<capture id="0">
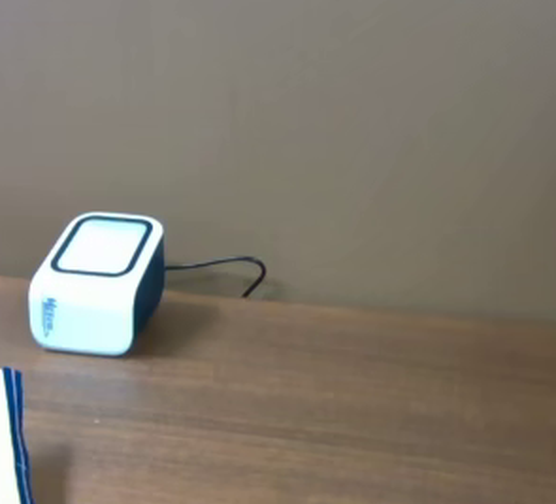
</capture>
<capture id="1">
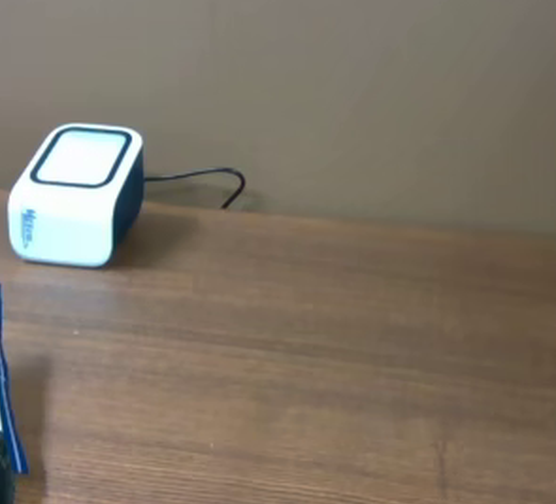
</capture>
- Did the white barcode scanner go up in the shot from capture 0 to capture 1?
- Yes.
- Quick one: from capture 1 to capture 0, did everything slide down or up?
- Down.
